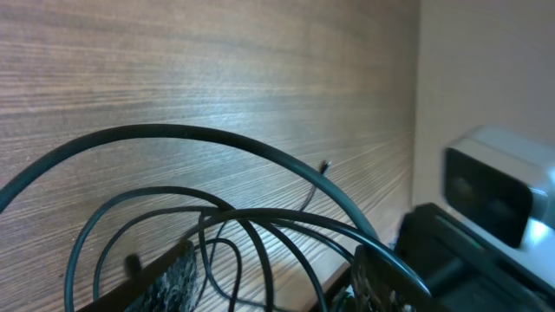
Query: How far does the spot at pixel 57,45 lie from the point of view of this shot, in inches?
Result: 7.1 inches
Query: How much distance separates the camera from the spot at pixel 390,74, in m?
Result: 0.646 meters
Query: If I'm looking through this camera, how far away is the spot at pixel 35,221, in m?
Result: 0.179 meters
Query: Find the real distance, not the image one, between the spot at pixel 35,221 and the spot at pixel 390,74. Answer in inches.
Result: 26.2 inches
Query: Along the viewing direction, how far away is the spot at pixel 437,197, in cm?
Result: 85.1 centimeters
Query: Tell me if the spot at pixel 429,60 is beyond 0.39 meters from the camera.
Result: yes
